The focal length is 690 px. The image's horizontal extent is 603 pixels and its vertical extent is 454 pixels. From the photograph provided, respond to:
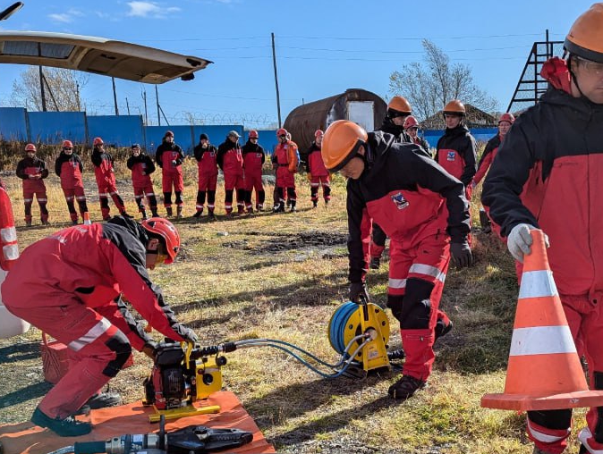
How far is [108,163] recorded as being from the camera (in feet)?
58.7

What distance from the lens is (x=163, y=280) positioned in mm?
10024

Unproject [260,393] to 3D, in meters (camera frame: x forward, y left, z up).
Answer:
(5.23, 0.31, -1.28)

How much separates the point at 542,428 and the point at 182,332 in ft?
8.02

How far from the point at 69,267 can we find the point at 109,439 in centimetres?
112

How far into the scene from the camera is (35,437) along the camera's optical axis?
467cm

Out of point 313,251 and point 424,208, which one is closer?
point 424,208

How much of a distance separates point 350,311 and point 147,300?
5.59ft

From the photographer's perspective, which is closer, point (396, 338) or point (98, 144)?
point (396, 338)

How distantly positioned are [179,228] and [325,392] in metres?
10.9

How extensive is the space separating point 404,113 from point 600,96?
7622 mm

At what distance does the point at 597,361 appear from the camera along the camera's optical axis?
10.3 feet

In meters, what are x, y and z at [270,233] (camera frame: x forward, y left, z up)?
(14.43, 0.61, -0.16)

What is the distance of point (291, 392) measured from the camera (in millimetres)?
5195

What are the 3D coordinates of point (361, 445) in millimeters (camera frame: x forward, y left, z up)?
(4162, -373, -1363)

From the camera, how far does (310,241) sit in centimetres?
1303

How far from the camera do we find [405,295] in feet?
16.5

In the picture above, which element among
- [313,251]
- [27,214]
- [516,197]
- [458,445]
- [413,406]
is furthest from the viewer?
[27,214]

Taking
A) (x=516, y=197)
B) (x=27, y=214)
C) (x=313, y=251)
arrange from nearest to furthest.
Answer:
(x=516, y=197), (x=313, y=251), (x=27, y=214)

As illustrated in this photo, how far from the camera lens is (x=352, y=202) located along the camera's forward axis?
5.43 metres

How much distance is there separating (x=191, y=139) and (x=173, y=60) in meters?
34.3

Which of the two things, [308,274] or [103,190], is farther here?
[103,190]

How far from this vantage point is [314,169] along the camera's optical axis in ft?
64.3
